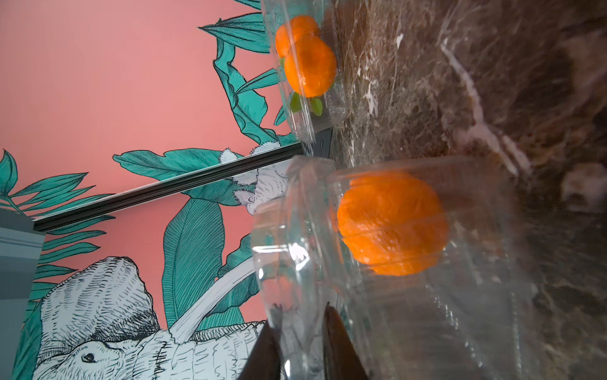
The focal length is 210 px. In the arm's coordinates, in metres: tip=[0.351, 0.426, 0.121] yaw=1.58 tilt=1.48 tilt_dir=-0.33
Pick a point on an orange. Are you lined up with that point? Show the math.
Orange: pixel (315, 56)
Where the gripper would land if it went straight down: (534, 253)
Error right in the image ≈ -0.172 m
Error up in the image ≈ -0.171 m, after correcting for the viewing angle (in raw pixels, the point is above the landing spot)
Image right, in the arm's axes = (cos(yaw), sin(yaw)) = (cos(1.58), sin(1.58)) = (-0.009, 1.000)
Image up, in the arm's axes = (-sin(yaw), cos(yaw)) = (-1.000, -0.009)
Move = error right * image right + error up * image up = -0.172 * (-0.009, 1.000) + (-0.171) * (-1.000, -0.009) = (0.173, -0.170) m
Goal = tip + move = (0.351, 0.426) + (0.173, -0.170) = (0.524, 0.256) m
Length of the move = sqrt(0.173^2 + (-0.170)^2) = 0.243 m
Lined up (within 0.02 m)? 0.243 >= 0.02, so no
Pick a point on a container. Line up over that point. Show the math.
Container: pixel (313, 111)
Where the gripper would land if it went straight down: (534, 253)
Error right in the image ≈ -0.119 m
Error up in the image ≈ -0.184 m, after correcting for the viewing angle (in raw pixels, the point is above the landing spot)
Image right, in the arm's axes = (cos(yaw), sin(yaw)) = (cos(1.58), sin(1.58)) = (-0.009, 1.000)
Image up, in the arm's axes = (-sin(yaw), cos(yaw)) = (-1.000, -0.009)
Move = error right * image right + error up * image up = -0.119 * (-0.009, 1.000) + (-0.184) * (-1.000, -0.009) = (0.185, -0.117) m
Goal = tip + move = (0.351, 0.426) + (0.185, -0.117) = (0.536, 0.309) m
Length of the move = sqrt(0.185^2 + (-0.117)^2) = 0.219 m
Lined up to begin with (within 0.02 m)? 0.219 >= 0.02, so no
